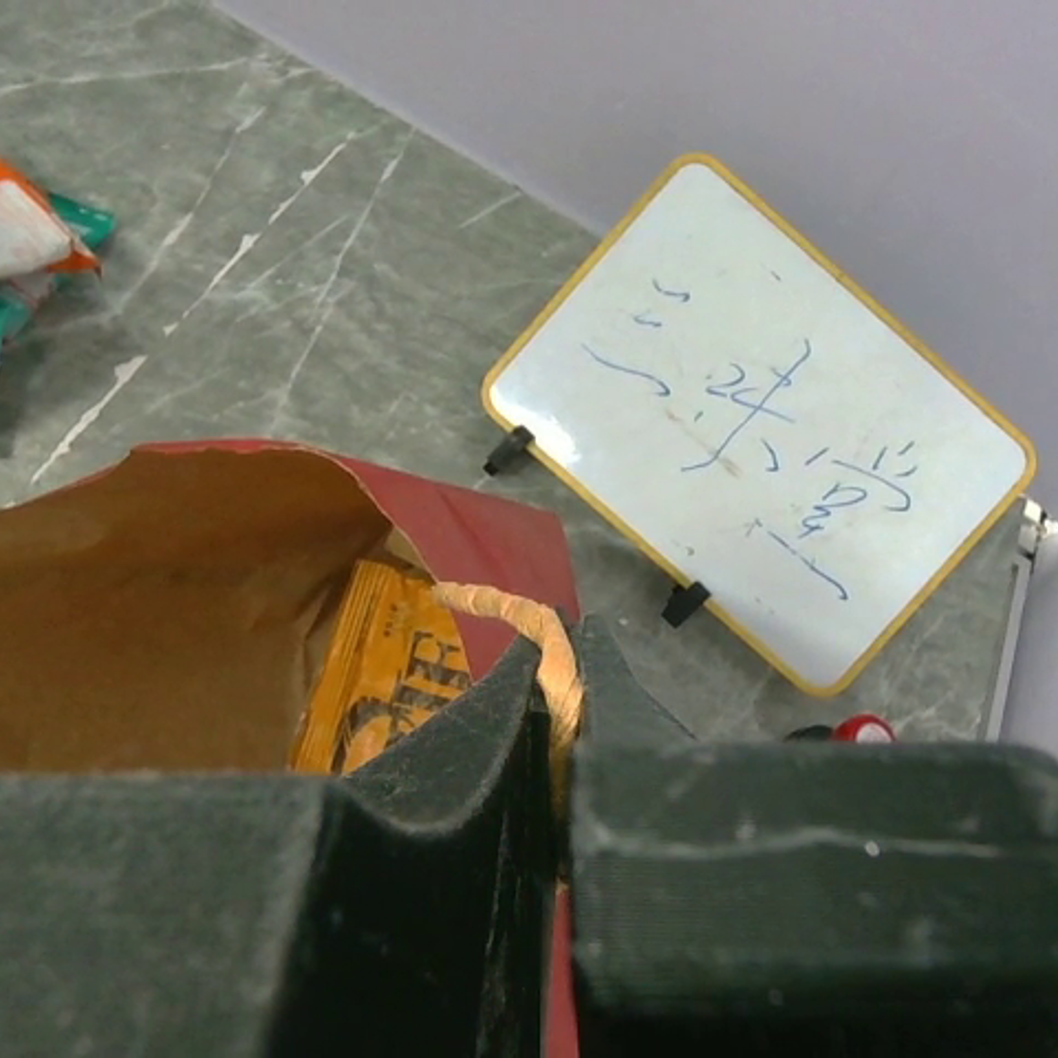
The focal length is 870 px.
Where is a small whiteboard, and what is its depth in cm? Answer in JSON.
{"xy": [713, 386], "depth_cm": 54.0}
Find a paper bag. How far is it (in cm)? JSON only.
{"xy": [135, 618], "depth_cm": 37.6}
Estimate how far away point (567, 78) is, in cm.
58.0
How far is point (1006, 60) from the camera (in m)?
0.460
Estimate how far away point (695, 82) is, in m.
0.547
